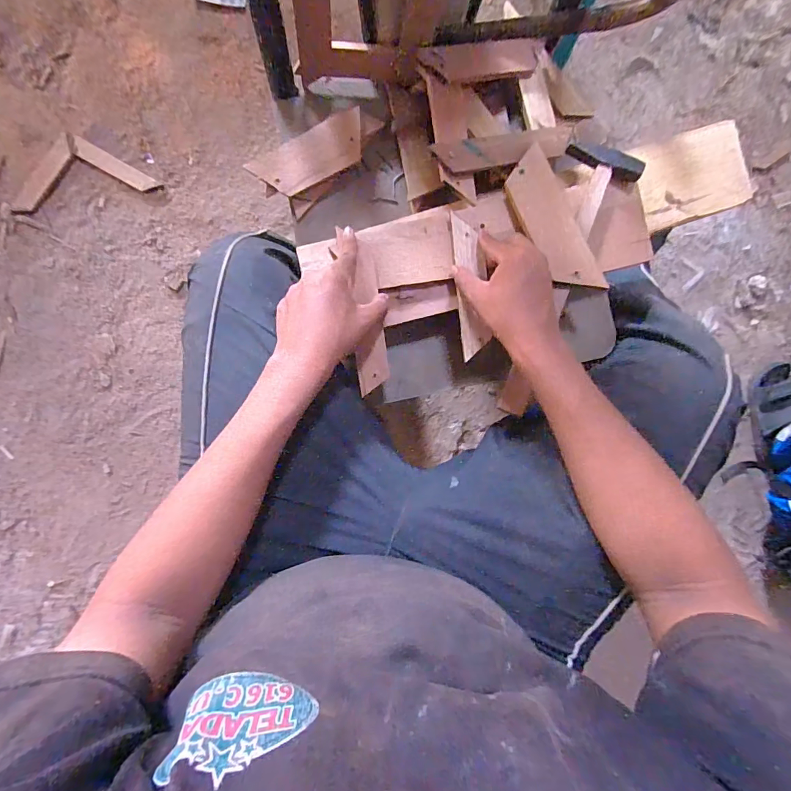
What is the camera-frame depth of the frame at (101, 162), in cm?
86.2
